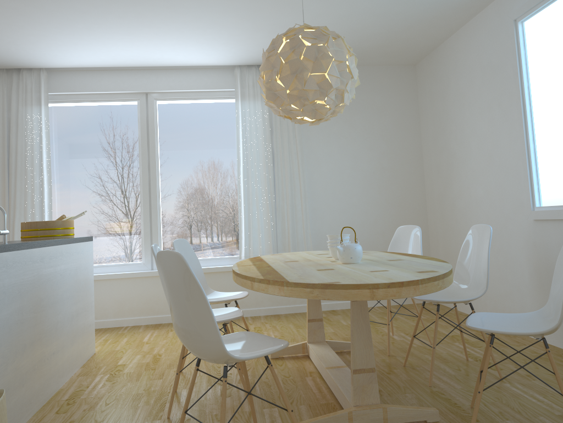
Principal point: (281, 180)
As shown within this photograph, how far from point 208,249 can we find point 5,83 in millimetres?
2716

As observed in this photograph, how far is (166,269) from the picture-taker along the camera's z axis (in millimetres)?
1963

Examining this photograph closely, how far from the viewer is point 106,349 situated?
408 cm

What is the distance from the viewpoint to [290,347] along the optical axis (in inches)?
140

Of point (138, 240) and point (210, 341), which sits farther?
point (138, 240)

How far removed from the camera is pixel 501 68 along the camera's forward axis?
397 centimetres

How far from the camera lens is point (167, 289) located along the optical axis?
79.7 inches

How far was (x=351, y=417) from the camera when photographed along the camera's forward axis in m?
2.27

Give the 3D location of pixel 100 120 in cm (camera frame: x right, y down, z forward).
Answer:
(-195, -65, 526)

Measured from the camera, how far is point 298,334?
426 centimetres

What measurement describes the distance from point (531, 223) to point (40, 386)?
349cm

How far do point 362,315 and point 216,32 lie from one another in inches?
118

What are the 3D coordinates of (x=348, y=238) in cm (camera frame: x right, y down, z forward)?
(42, 36, 307)

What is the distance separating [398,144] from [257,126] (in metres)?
1.63

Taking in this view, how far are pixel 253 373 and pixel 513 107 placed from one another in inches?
110

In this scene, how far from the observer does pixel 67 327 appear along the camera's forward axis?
131 inches

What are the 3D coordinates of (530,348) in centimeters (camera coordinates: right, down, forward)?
(176, 118, 344)

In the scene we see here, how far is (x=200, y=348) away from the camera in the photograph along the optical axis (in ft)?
6.27

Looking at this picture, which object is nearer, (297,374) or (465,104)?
(297,374)

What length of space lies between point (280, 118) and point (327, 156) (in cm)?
67

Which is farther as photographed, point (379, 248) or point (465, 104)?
point (379, 248)

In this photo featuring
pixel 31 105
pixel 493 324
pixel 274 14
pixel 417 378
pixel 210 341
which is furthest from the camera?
pixel 31 105

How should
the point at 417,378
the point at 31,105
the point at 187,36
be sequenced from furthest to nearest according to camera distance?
the point at 31,105 > the point at 187,36 > the point at 417,378
